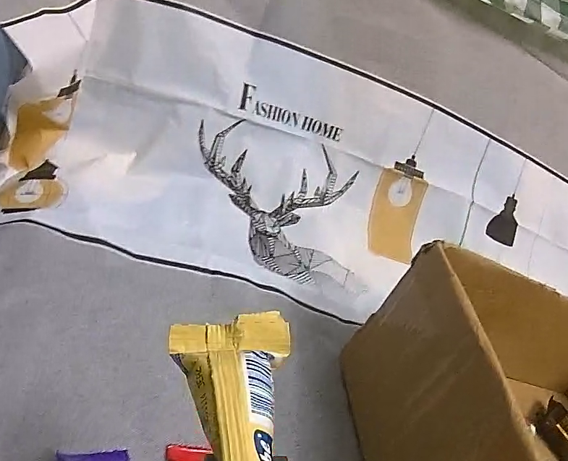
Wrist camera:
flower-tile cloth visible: False
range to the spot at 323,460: 33 cm
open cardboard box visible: True
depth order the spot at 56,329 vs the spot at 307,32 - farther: The spot at 307,32
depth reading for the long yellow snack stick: 13 cm
